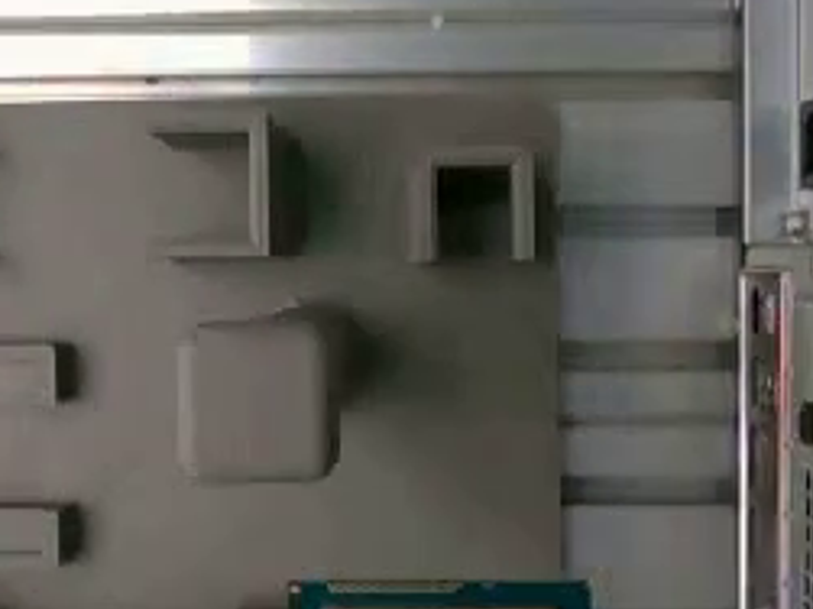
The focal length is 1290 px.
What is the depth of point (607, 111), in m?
0.378
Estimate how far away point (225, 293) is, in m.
0.376
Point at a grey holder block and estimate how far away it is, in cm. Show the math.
Pixel: (474, 192)
Opposite edges: (412, 205), (536, 205)
Span in the image = 536 - 412 = 124 px
True span ≈ 3.2 cm
Distance from the camera = focal length × true span / span in the image = 1290 × 3.2 / 124 = 33.3 cm
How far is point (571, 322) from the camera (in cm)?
37.9
